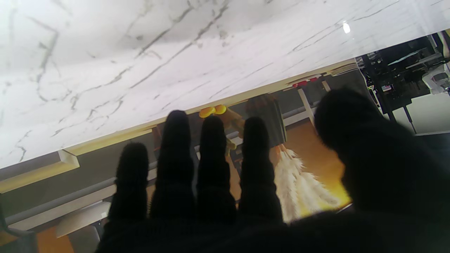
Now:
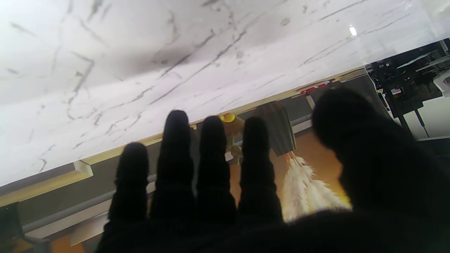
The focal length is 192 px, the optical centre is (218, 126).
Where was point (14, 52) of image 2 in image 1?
out of view
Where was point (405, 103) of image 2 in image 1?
[394, 100]
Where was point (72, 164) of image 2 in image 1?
[56, 154]
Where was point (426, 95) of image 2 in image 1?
[415, 92]
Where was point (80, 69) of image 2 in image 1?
[43, 40]
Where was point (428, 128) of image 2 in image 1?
[415, 124]
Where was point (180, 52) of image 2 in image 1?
[156, 27]
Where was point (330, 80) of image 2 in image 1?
[322, 74]
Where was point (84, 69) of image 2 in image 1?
[48, 40]
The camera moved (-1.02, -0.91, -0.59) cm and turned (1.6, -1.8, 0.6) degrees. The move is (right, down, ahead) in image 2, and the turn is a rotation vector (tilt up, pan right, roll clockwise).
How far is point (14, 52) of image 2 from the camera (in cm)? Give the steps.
In image 1: out of view, so can't triangulate
Depth by eye ≈ 8.5 cm
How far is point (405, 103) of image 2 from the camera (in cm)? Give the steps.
In image 1: (394, 100)
Lens distortion: small
Corrected for the turn = (394, 100) rotated by (-1.6, 1.8, -0.6) degrees = (405, 103)
Parallax in x = 405 - 405 = 0 px, too small to triangulate
Depth by eye ≈ 236.4 cm
